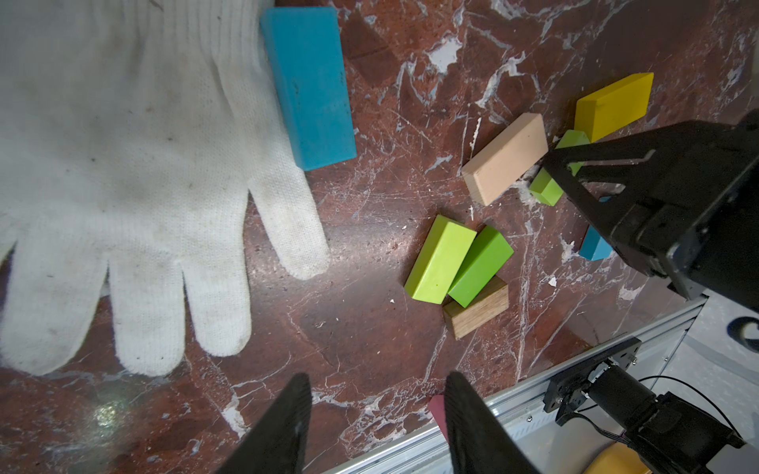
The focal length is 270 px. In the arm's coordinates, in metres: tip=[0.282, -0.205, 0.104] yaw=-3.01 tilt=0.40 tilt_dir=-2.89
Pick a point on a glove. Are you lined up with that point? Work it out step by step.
Glove: at (123, 165)
Spot straight below the gripper: (325, 269)
Error right in the picture ~ -0.080 m
Error up in the picture ~ 0.066 m
Picture right, in the arm's axes = (cos(yaw), sin(yaw)) = (cos(-3.01), sin(-3.01)) = (-0.991, -0.131)
Picture up, in the arm's axes = (-sin(yaw), cos(yaw)) = (0.131, -0.991)
Move = error right * picture right + error up * picture up = -0.080 * (-0.991, -0.131) + 0.066 * (0.131, -0.991) = (0.088, -0.055) m
New position = tip + move = (0.282, -0.205) + (0.088, -0.055) = (0.370, -0.260) m
Distance to move = sqrt(0.088**2 + (-0.055)**2) = 0.104 m
Lined up (within 0.02 m)? 0.104 >= 0.02, so no
